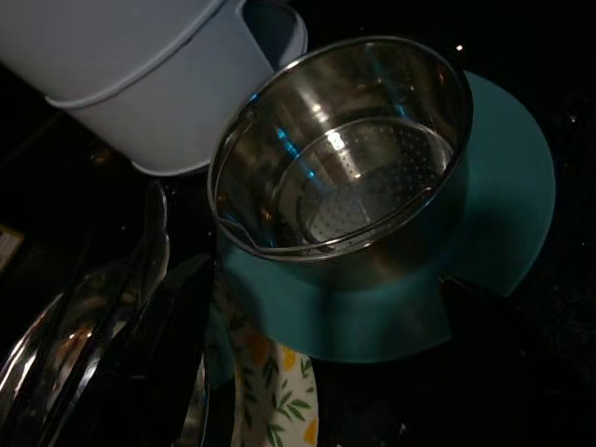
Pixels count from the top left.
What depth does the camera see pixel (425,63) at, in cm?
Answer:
It's about 18.1 centimetres away.
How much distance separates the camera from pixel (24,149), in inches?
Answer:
It's roughly 17.9 inches from the lens.
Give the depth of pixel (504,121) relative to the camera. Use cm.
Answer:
Roughly 20.5 centimetres from the viewpoint.
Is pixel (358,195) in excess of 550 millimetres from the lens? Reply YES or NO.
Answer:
NO
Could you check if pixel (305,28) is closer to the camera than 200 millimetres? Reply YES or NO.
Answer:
NO
